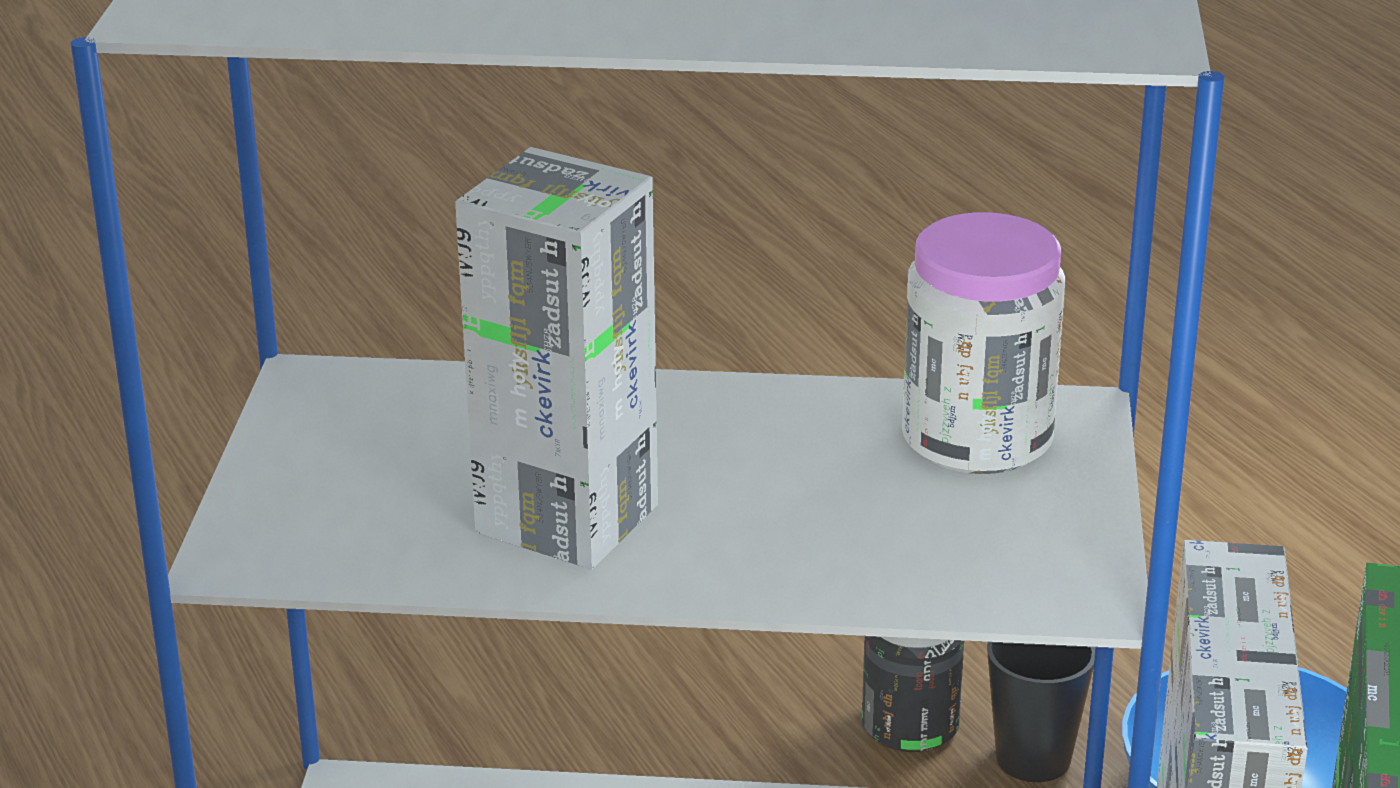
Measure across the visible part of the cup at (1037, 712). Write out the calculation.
Physical size ~ 5.7 cm
Opposite edges: (992, 710), (1081, 714)
Size in pixels = sqrt((1081 - 992)**2 + (714 - 710)**2) = 89 px
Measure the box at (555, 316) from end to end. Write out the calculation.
Physical size ~ 21.3 cm
Opposite edges: (553, 152), (560, 559)
Size in pixels = sqrt((560 - 553)**2 + (559 - 152)**2) = 407 px
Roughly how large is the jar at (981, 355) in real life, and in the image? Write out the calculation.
Physical size ~ 14.3 cm
Opposite edges: (975, 473), (990, 213)
Size in pixels = sqrt((990 - 975)**2 + (473 - 213)**2) = 260 px
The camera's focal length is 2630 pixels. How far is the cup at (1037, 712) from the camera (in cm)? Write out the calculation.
Depth = focal length * physical size / size in pixels = 2630 * 5.7 / 89 = 168.4 cm
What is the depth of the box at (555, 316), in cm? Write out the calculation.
Depth = focal length * physical size / size in pixels = 2630 * 21.3 / 407 = 137.6 cm
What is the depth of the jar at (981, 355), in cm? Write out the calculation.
Depth = focal length * physical size / size in pixels = 2630 * 14.3 / 260 = 144.7 cm
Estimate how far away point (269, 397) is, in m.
1.525
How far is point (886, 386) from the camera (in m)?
1.532
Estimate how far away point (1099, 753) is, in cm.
166.2
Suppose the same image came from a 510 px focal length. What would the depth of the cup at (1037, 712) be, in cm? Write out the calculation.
Depth = focal length * physical size / size in pixels = 510 * 5.7 / 89 = 32.7 cm
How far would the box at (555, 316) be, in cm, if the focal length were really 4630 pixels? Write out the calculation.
Depth = focal length * physical size / size in pixels = 4630 * 21.3 / 407 = 242.3 cm
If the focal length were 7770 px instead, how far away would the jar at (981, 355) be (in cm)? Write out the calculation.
Depth = focal length * physical size / size in pixels = 7770 * 14.3 / 260 = 427.4 cm
